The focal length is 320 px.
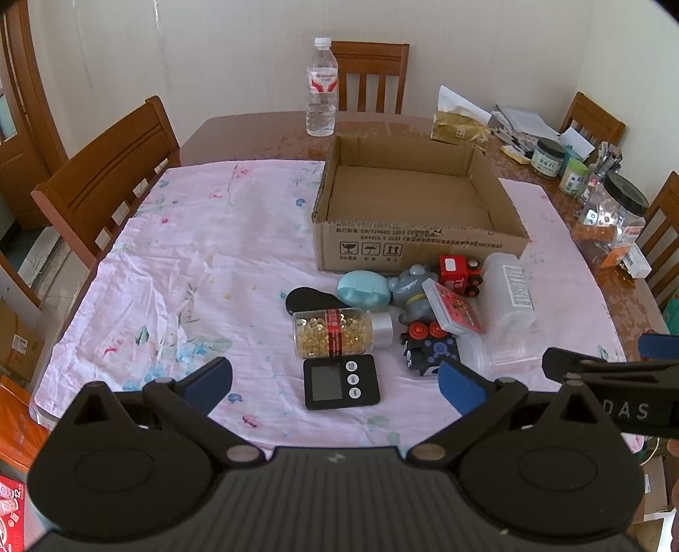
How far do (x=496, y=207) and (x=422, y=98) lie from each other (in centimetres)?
113.7

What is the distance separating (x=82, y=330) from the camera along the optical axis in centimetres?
30.8

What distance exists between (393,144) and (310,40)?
999 millimetres

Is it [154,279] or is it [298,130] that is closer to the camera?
[154,279]

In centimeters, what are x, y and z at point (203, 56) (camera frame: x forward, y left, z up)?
(106.0, 60.0, 103.7)

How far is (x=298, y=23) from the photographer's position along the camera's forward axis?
980 millimetres

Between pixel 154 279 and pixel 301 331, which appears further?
pixel 154 279

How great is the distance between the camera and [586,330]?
1.059ft

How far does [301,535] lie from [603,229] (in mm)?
588

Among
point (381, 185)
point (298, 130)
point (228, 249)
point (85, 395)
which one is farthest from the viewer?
point (298, 130)

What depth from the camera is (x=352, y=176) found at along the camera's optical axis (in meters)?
0.50

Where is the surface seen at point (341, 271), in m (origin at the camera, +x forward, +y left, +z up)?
(0.376, -0.006, 0.017)

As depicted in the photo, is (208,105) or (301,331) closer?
(301,331)

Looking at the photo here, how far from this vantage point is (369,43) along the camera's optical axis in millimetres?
1018

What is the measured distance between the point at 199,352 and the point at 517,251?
0.38 m

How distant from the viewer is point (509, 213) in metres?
0.36

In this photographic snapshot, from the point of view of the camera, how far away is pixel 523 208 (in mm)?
486

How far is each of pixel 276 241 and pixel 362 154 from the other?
8.84 inches

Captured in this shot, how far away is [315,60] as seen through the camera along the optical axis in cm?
50.8

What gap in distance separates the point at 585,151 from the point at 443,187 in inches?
45.24

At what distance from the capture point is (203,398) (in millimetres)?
108

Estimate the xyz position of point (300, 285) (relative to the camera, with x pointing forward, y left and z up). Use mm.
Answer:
(368, 42, 0)

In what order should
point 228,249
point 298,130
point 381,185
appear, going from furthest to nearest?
point 298,130, point 381,185, point 228,249
